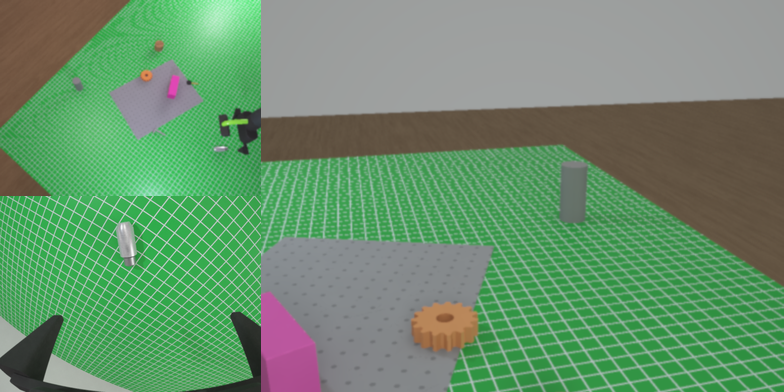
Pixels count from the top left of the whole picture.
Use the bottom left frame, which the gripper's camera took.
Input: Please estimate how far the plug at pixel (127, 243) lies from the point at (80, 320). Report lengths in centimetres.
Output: 18.0 centimetres
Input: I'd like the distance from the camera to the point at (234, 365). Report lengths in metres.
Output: I'd say 0.294 metres.
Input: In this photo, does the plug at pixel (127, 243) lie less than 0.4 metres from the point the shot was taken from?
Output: yes
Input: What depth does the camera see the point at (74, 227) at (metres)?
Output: I'd say 0.192 metres.
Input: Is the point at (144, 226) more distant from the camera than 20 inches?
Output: no
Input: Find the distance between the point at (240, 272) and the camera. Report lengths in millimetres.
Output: It's roughly 182 millimetres from the lens.
